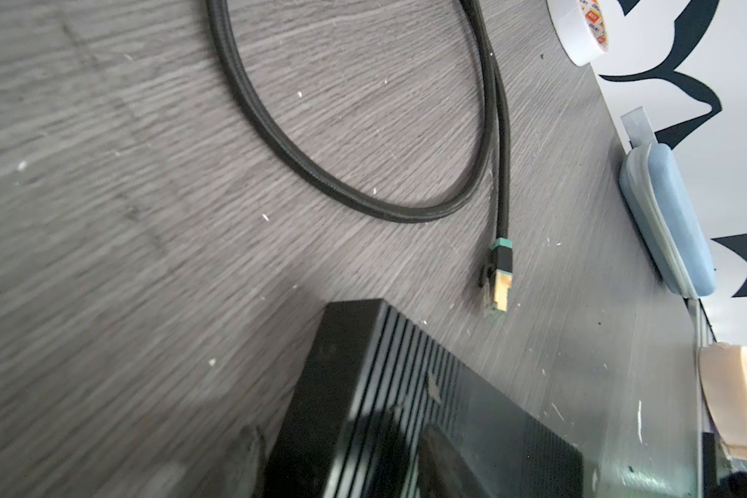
<question>To back off from the white tape roll near <573, 6>, should the gripper head right or left in the camera's view?</question>
<answer>left</answer>
<question>From the camera's view, if a tape measure were pulled out from the plug near <497, 272> to reach the gripper, which way would it extend, left or right?</question>
<answer>left</answer>
<question>Which vertical rule-of-thirds line is the plug near <497, 272> nearer to: left or right?</question>
<answer>right</answer>
<question>If the robot must leave behind whichever item appears nearer the bottom of the photo, which of the plug near <497, 272> or the white tape roll near <573, 6> does it take?</question>
<answer>the white tape roll</answer>
<question>Pulled directly away from the camera, would the white tape roll near <573, 6> lead the way ahead of the plug near <497, 272>?</question>
<answer>yes</answer>
